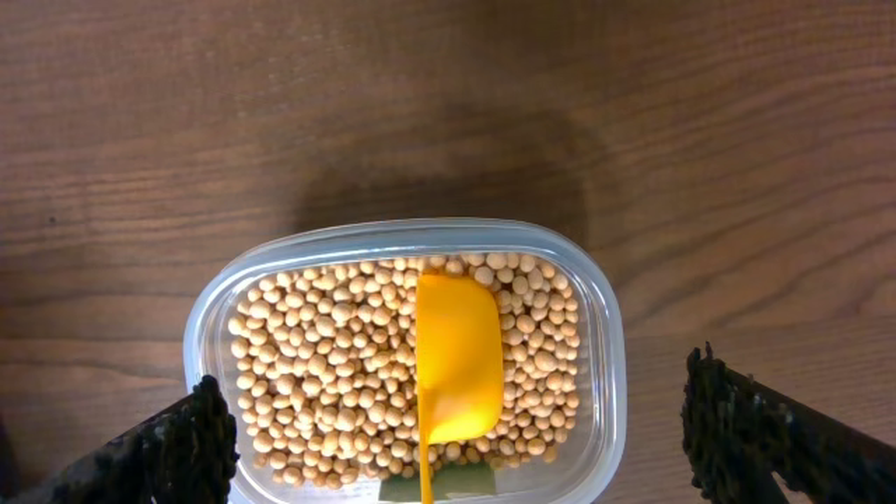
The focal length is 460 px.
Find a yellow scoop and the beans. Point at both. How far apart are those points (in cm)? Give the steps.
Yellow scoop: at (458, 352), depth ≈ 16.4 cm
Beans: at (338, 366), depth ≈ 18.0 cm
Gap in the image plane ≈ 4.8 cm
Depth gap = 18.0 − 16.4 = 1.6 cm
Straight-line distance = √(gap in the image plane² + depth gap²) = √(4.8² + 1.6²) = 5.1 cm
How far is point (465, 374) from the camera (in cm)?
16.4
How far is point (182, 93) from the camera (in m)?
0.223
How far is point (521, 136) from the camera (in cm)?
22.3
